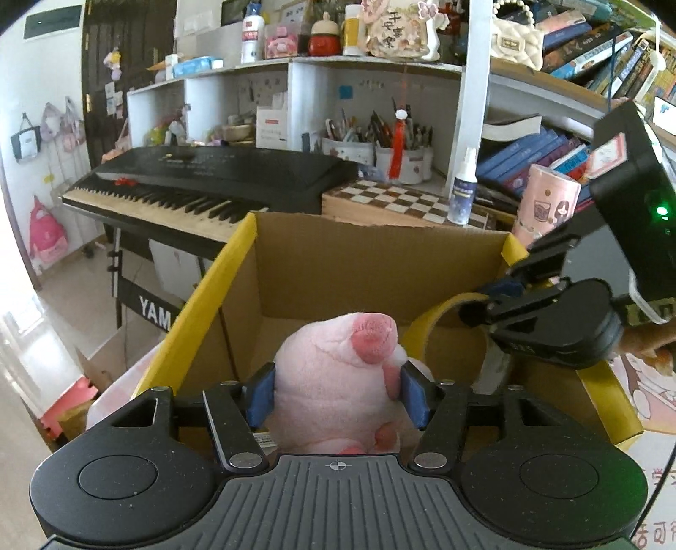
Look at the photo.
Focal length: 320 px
[INFO] estimated depth of the black keyboard at (211, 178): 60.8 cm
[INFO] Euclidean the black keyboard at (211, 178)–the pink plush toy at (338, 372): 62.1 cm
[INFO] closer: the surface at (465, 405) or the surface at (462, 122): the surface at (465, 405)
[INFO] camera-to-surface at (259, 329) distance: 30.7 cm
